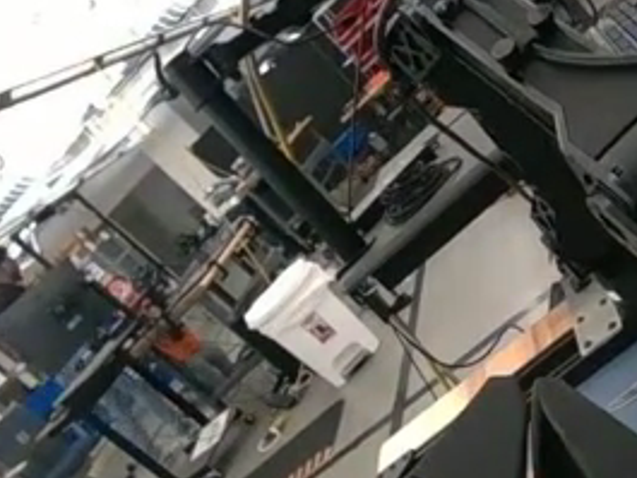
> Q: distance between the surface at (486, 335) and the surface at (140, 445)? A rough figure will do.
It's about 8 ft.
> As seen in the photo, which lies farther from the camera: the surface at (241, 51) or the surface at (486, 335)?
The surface at (486, 335) is further away.
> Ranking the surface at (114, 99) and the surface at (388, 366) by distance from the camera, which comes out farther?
The surface at (114, 99) is deeper.
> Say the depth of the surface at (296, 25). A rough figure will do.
The camera is 4 ft from the surface at (296, 25).
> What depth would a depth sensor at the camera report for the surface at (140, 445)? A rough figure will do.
The camera is 16 ft from the surface at (140, 445).
